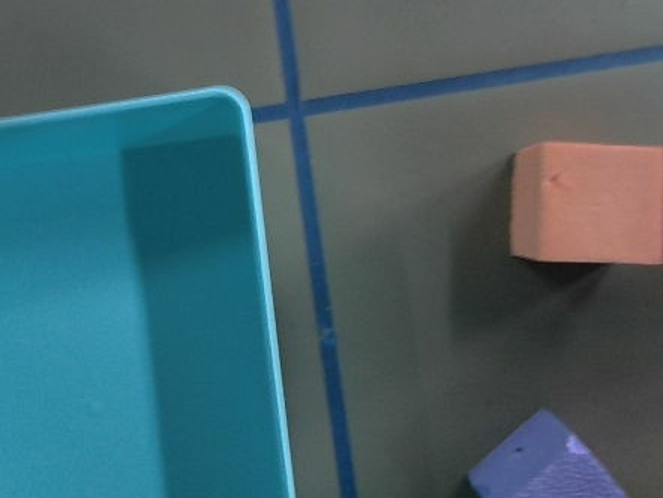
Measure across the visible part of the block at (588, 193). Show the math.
Actual size ≈ 6.1 cm
Endpoints: (587, 261), (590, 144)
Apparent size = sqrt((590 - 587)^2 + (261 - 144)^2) = 117 px
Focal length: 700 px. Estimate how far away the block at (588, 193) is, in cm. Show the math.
Depth = focal length * actual size / apparent size = 700 * 6.1 / 117 = 36.5 cm
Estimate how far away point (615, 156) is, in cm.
36.5
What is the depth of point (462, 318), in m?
0.419
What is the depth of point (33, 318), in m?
0.426
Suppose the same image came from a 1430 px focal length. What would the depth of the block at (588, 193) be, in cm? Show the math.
Depth = focal length * actual size / apparent size = 1430 * 6.1 / 117 = 74.6 cm
